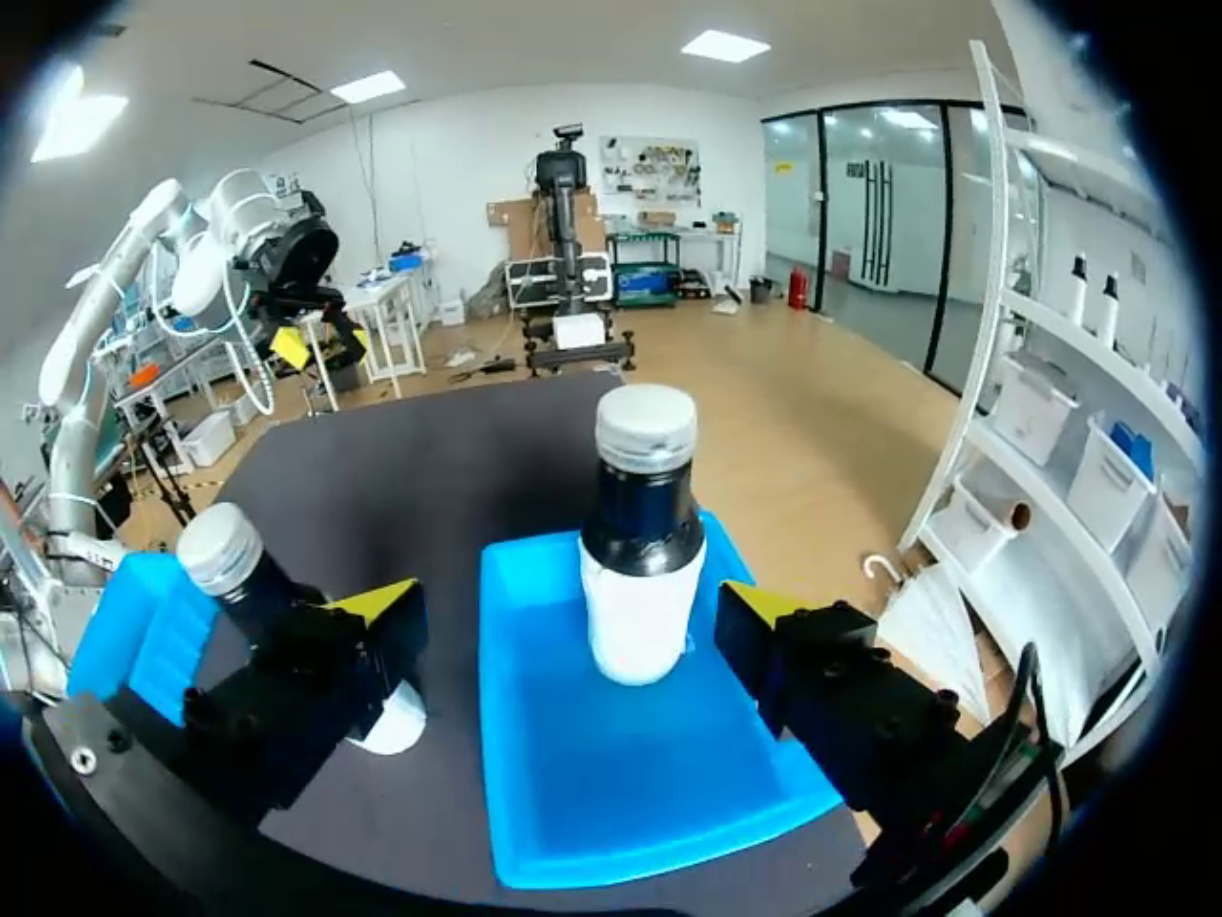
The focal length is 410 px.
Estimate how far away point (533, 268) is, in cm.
321.4
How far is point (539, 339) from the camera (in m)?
2.80
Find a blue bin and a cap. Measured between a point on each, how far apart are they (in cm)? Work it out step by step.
Blue bin: at (613, 782), depth ≈ 18.5 cm
Cap: at (646, 421), depth ≈ 14.8 cm
Offset across the image ≈ 21.6 cm
Depth offset = 18.5 − 14.8 = 3.7 cm
Distance = √(offset across the image² + depth offset²) = √(21.6² + 3.7²) = 21.9 cm
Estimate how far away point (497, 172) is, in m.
3.21
